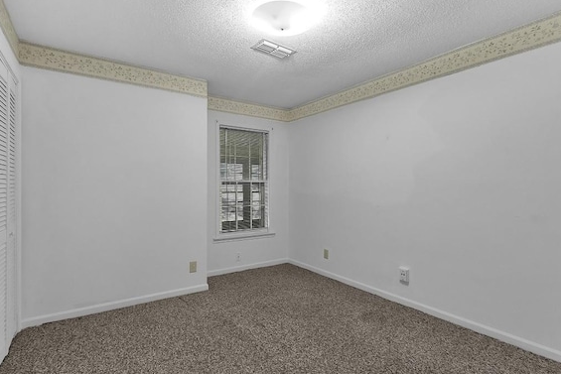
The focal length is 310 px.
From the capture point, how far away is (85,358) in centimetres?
207

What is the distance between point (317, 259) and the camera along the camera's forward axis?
13.9 feet

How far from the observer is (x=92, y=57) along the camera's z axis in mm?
2775

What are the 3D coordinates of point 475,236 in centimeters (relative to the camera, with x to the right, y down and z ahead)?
(162, 41, 257)

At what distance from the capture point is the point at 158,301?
10.3ft

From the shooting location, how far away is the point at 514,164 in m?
2.35

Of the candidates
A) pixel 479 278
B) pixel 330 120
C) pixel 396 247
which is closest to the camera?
pixel 479 278

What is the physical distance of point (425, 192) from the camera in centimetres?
294

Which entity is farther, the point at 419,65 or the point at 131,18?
the point at 419,65

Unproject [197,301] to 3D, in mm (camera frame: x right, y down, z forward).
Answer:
(-868, 1185, 3136)

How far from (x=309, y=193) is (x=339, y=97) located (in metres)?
1.36

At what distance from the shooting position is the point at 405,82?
3102 mm

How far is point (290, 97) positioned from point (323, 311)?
2694 mm

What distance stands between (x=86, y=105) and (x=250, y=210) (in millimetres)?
2447

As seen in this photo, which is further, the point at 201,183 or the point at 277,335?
the point at 201,183

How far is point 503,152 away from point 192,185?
2.89 m

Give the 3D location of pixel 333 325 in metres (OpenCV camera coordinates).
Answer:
(0.45, 1.20, 2.62)

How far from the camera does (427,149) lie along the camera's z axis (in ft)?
9.61

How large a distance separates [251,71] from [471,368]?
3.08 meters

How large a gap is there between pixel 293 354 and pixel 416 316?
1.33 m

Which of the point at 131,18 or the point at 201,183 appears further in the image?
the point at 201,183

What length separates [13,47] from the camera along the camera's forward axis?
7.44 ft

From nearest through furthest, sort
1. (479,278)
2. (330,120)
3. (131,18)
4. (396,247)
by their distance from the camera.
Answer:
(131,18) → (479,278) → (396,247) → (330,120)
